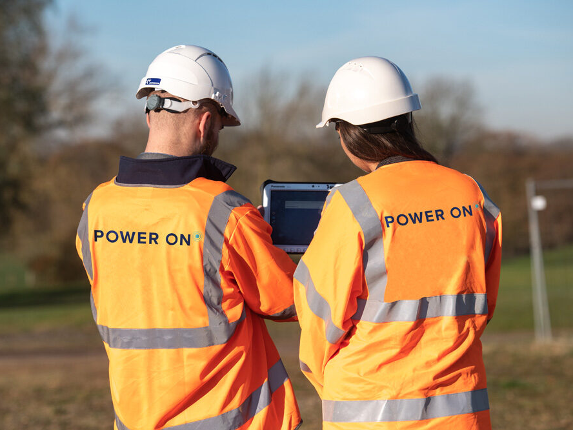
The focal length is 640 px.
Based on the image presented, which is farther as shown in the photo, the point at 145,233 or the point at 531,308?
the point at 531,308

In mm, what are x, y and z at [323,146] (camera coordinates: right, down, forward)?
(1411, -2589, 24494)

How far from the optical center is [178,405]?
8.39 feet

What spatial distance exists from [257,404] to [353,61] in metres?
1.46

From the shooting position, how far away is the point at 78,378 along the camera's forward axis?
9818 millimetres

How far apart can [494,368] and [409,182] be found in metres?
8.10

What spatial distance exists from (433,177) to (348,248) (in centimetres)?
45

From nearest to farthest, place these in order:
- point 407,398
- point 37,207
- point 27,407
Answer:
1. point 407,398
2. point 27,407
3. point 37,207

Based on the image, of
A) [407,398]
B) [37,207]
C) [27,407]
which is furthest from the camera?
[37,207]

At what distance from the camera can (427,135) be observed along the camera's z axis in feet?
9.97

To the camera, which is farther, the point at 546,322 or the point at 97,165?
the point at 97,165

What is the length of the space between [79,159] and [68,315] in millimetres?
12305

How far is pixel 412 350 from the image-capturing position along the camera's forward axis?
2.33 meters

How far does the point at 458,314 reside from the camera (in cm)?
236

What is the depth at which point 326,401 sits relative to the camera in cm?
243

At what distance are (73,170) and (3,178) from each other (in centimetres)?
982

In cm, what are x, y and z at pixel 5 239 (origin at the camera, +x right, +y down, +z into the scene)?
(-978, 86, 2246)

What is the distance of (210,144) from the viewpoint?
2.76 meters

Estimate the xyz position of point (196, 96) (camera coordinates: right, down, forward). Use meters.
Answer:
(-0.38, -0.50, 2.71)

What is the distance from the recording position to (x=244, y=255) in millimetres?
2516

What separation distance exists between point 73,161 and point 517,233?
18.9 metres

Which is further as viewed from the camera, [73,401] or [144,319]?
[73,401]

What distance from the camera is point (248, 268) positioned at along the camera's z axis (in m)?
2.57
